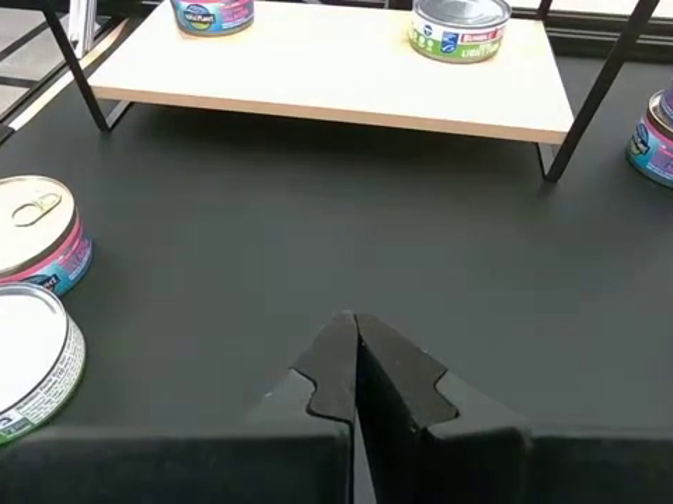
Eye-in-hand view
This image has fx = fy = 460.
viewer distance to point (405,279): 30.7 centimetres
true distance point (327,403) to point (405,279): 24.8 centimetres
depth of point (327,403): 6.4 centimetres
